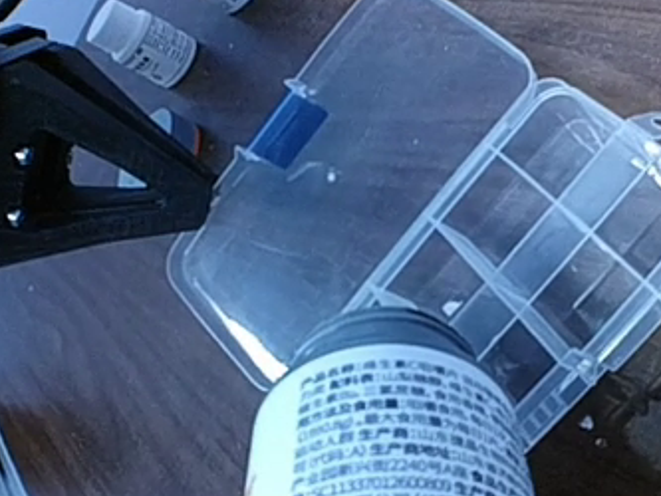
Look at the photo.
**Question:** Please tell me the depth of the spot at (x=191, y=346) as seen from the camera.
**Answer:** Around 277 millimeters.

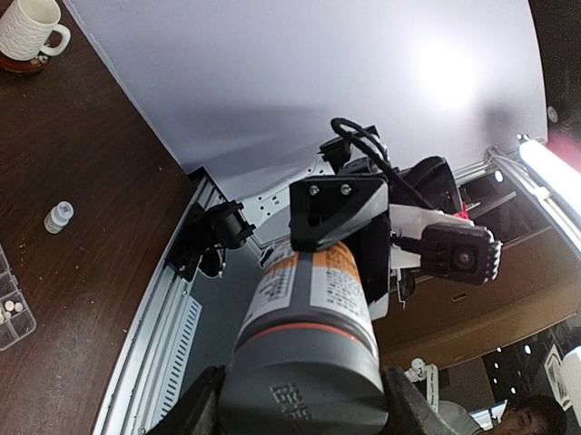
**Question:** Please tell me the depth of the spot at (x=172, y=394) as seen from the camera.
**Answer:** Around 416 millimeters.

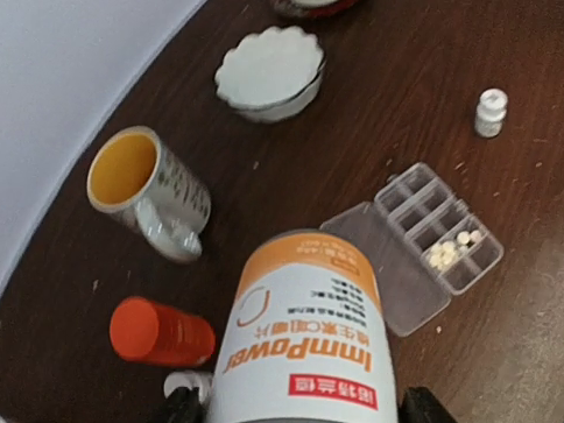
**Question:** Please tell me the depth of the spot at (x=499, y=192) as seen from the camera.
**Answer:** Around 361 millimeters.

